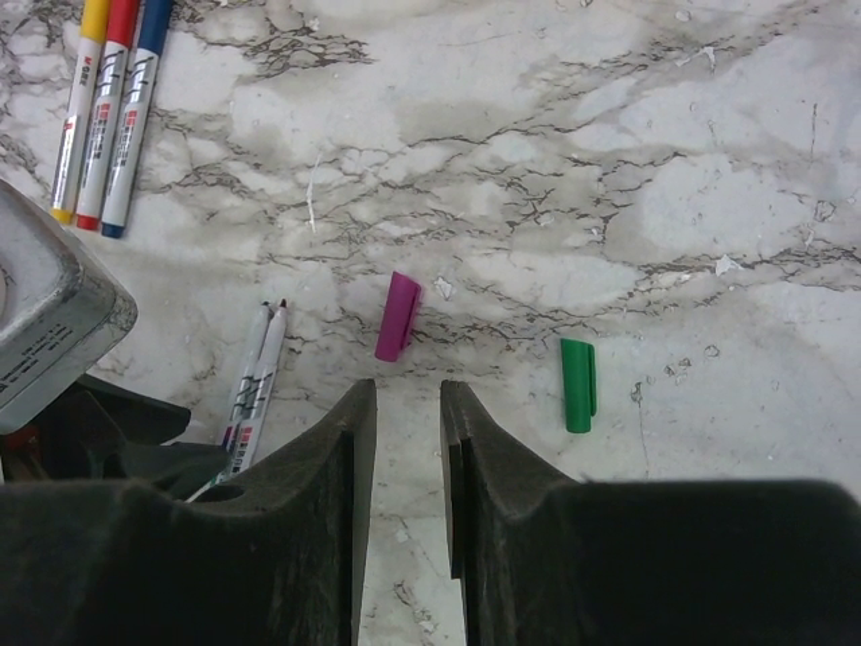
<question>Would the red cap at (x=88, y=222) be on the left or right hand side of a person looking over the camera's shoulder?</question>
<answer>left</answer>
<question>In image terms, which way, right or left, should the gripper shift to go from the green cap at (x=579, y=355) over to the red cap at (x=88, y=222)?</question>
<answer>left</answer>
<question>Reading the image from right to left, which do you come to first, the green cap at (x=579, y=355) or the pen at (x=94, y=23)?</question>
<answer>the green cap</answer>
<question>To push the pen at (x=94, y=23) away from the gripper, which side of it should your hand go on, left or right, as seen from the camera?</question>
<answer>right</answer>
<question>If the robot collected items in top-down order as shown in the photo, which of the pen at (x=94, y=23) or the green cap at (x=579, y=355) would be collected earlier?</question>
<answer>the pen</answer>
